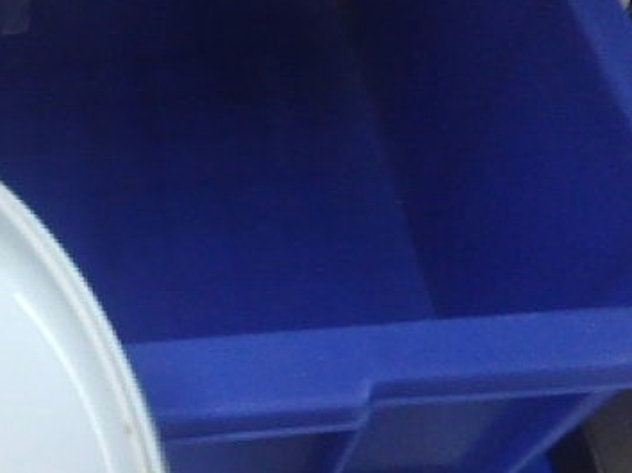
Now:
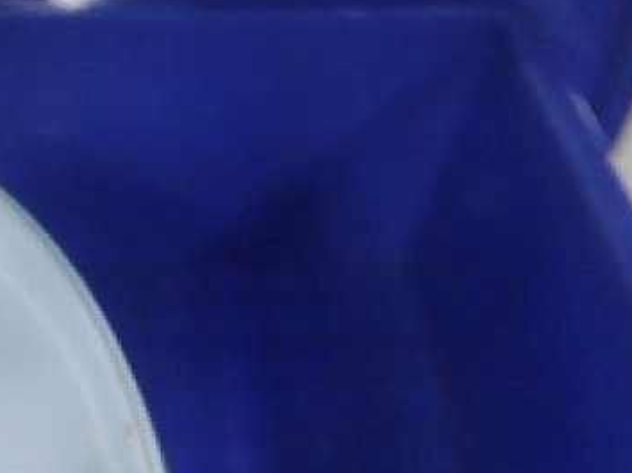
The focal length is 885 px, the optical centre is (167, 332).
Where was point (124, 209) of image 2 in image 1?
out of view
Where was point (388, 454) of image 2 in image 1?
[302, 28]
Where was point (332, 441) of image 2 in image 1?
[255, 22]
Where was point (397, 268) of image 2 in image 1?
out of view
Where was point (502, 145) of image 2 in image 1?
out of view
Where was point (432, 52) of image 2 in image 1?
out of view
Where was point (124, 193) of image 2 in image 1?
out of view
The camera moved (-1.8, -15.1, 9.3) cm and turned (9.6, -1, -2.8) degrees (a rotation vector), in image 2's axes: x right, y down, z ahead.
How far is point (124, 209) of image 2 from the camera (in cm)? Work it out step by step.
In image 1: out of view, so can't triangulate
Depth ≈ 49.1 cm
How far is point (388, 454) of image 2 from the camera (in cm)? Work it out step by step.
In image 1: (302, 28)
Lens distortion: small
Without the rotation = (302, 28) rotated by (-9.6, 1, 2.8) degrees = (323, 192)
Shift in y = 192 - 454 = -262 px
Pixels from centre = 192 - 332 = -140 px
Depth = (focal length × move down - pixels from centre × move ahead) / shift = (885 × (-15.1) - (-140) × 9.3) / (-262) = (-13363.5 - (-1302)) / (-262) = -12061.5 / (-262) = 46.0 cm
